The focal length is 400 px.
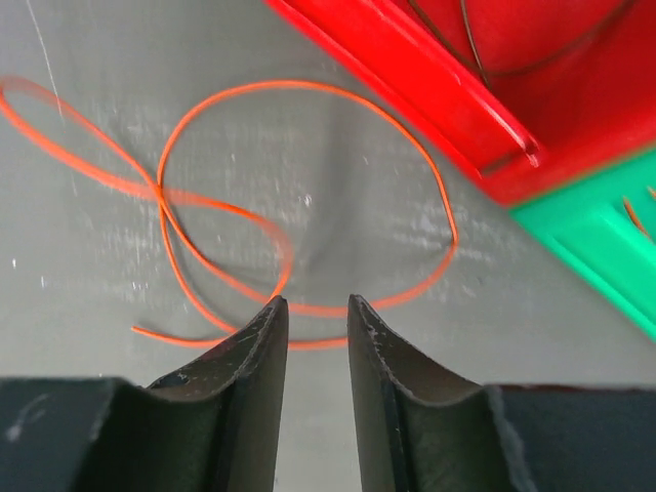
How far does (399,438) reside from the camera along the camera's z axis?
5.3cm

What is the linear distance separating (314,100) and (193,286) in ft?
0.35

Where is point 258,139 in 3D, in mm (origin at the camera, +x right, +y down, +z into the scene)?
(-30, -48, 176)

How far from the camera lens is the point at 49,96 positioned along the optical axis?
0.583 feet

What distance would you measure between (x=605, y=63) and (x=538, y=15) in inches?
1.39

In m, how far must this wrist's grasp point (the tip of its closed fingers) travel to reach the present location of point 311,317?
0.05

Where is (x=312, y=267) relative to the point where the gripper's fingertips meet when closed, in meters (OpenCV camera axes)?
(-0.004, -0.012, 0.041)

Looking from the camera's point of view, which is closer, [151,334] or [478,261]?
[478,261]

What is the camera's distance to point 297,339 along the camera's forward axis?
202mm

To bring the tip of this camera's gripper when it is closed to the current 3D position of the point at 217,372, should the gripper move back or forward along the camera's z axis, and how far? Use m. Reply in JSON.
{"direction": "back", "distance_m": 0.070}

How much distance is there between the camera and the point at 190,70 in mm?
170

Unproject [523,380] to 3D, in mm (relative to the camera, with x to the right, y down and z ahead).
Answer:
(97, 65, 198)

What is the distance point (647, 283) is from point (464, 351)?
0.273 feet

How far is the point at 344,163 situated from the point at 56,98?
13.2cm

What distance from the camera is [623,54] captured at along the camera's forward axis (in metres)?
0.13

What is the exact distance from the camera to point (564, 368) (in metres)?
0.20

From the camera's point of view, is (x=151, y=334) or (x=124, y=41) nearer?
(x=124, y=41)

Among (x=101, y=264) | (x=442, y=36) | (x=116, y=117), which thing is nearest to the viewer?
(x=442, y=36)

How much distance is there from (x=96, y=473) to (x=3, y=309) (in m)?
0.24

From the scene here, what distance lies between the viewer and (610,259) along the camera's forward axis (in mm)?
135

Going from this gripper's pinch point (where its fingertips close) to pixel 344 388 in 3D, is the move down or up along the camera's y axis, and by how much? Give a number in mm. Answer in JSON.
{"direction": "down", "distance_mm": 52}

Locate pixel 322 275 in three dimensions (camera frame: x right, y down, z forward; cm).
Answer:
(-0.3, 1.2, 19.1)

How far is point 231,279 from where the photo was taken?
0.642ft

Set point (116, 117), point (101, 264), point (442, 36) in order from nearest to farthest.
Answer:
point (442, 36)
point (116, 117)
point (101, 264)

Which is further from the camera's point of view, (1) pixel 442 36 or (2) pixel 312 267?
(2) pixel 312 267

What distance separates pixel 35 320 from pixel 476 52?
0.25m

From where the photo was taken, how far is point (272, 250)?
0.623 feet
